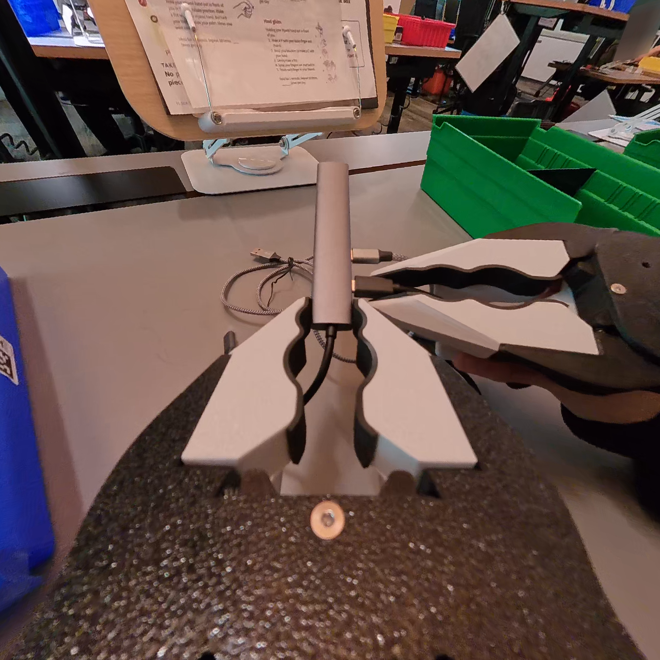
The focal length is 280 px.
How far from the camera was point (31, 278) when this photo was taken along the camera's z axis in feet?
0.876

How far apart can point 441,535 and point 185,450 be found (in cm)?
5.7

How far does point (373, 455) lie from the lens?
72mm

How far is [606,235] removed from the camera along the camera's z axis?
14.8 centimetres

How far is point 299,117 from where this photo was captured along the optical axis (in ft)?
1.113

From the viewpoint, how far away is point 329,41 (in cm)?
34.6

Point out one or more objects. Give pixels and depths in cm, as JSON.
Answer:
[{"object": "hub", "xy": [331, 243], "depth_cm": 15.4}, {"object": "table", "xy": [125, 278], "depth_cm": 28.0}]

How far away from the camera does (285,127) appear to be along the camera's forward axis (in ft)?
1.130

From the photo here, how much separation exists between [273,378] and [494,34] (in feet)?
12.381

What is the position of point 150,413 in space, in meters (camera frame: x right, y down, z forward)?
(-0.128, 0.060, 0.198)

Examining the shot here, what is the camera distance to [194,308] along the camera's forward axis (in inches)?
10.44

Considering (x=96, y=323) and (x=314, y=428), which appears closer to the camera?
(x=314, y=428)

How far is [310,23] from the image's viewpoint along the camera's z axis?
1.083 feet

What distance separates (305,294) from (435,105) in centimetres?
534.9

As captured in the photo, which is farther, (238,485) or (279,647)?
(238,485)

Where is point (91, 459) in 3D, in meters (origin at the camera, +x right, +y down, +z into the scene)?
(-0.152, 0.082, 0.176)

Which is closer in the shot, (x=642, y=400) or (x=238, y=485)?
(x=238, y=485)

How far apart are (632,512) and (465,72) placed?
373.7 cm
